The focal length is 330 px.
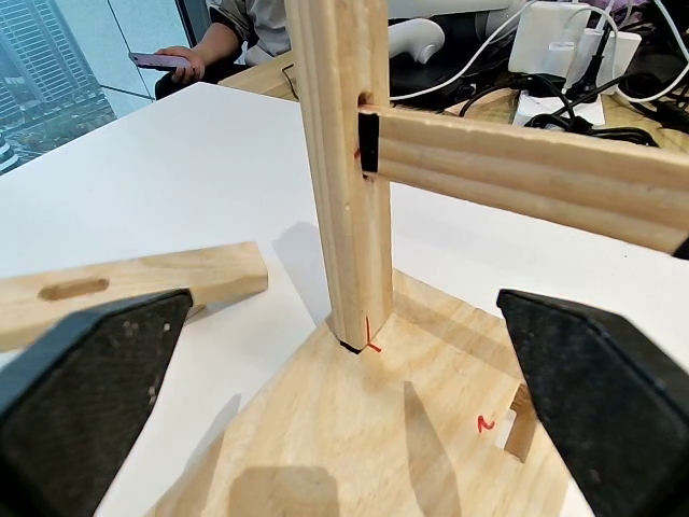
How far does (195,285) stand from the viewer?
20.2cm

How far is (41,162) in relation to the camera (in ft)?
1.293

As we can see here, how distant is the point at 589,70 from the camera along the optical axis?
377 mm

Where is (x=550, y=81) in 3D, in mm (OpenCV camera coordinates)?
(247, -235, 390)

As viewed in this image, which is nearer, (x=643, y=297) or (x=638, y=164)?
(x=638, y=164)

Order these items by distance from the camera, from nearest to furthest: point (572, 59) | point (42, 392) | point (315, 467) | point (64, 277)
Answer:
point (42, 392) → point (315, 467) → point (64, 277) → point (572, 59)

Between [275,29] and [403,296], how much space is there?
101.6 centimetres

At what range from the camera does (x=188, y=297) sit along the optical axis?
9.3cm

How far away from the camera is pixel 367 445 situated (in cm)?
15.0

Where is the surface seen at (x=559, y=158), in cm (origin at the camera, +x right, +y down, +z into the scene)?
(6.1, -3.3, 9.2)

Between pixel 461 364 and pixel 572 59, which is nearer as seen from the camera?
pixel 461 364

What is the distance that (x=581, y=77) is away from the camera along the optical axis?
388 millimetres

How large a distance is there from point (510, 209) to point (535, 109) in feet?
1.187

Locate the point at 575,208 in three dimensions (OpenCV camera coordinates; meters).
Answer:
(0.067, -0.020, 0.095)

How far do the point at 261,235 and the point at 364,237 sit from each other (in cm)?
16.1

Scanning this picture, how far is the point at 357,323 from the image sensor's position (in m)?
0.170

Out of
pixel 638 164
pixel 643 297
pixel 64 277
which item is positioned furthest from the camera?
pixel 643 297

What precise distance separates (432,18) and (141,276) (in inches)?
21.56

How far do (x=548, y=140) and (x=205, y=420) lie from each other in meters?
0.202

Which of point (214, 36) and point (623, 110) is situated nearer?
point (623, 110)

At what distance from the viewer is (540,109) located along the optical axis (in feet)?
1.229

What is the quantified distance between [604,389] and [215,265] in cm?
20.7

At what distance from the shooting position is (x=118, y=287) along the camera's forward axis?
0.610ft
